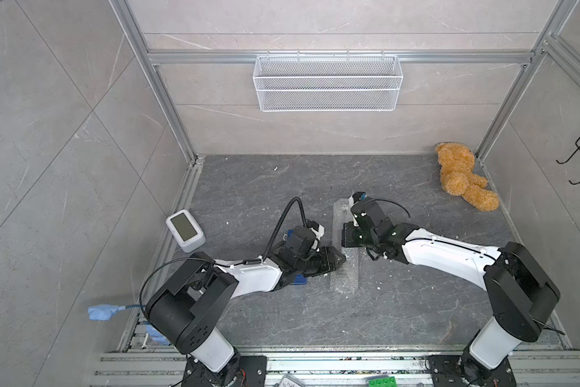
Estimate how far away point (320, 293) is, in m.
0.880
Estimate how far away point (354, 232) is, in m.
0.795
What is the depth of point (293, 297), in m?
0.869
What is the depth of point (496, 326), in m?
0.537
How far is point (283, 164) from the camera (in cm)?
120.9
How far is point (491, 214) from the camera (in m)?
1.062
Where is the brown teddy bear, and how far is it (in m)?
(456, 161), 1.103 m
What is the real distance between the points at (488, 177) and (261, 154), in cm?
93.4
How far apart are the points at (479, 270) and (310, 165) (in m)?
0.807
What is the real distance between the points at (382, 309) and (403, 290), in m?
0.090
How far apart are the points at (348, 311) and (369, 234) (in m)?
0.291
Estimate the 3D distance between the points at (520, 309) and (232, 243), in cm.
80.0
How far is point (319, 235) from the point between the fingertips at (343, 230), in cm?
7.9
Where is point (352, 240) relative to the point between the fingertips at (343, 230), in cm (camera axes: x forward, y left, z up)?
-10.0, -1.7, -0.9
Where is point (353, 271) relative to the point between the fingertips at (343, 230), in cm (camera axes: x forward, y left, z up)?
-3.3, -2.9, -11.2
